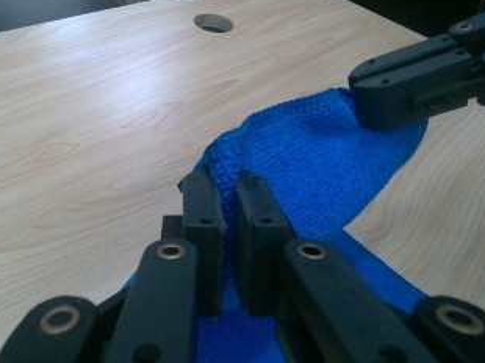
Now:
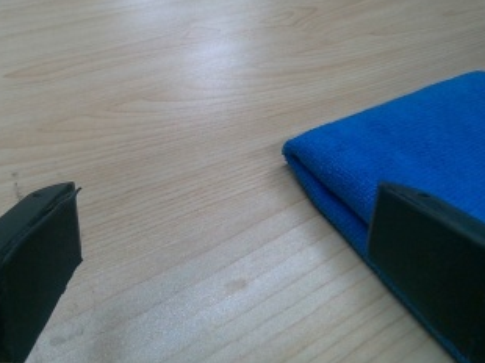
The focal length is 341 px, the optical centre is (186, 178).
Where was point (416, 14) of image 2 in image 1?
[276, 99]
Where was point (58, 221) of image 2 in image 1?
on the gripper
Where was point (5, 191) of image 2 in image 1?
out of view
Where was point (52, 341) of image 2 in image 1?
out of view
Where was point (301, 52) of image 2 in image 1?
[160, 161]
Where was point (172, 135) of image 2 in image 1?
[11, 298]
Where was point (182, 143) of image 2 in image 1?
[20, 307]
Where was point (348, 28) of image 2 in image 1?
[210, 124]
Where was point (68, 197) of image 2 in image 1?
on the gripper
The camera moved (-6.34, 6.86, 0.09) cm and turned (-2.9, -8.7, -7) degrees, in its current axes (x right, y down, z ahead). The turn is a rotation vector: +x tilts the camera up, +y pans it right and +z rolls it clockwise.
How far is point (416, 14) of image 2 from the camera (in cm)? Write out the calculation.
Match in image 1: (276, 99)
Lens distortion: small
Without the rotation = (276, 99) rotated by (2.9, 8.7, 7) degrees = (347, 91)
Parallax in y = 91 − 14 = 77 px
Pixels from centre = 91 − 178 = -87 px
Depth = (focal length × move down − pixels from centre × move ahead) ÷ parallax = (341 × 6.86 − (-87) × 0.09) ÷ 77 = (2339.26 − (-7.83)) ÷ 77 = 2347.09 ÷ 77 = 30.5 cm
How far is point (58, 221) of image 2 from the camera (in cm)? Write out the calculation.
Match in image 1: it moves with the camera, so can't triangulate
Depth by eye ≈ 8.1 cm
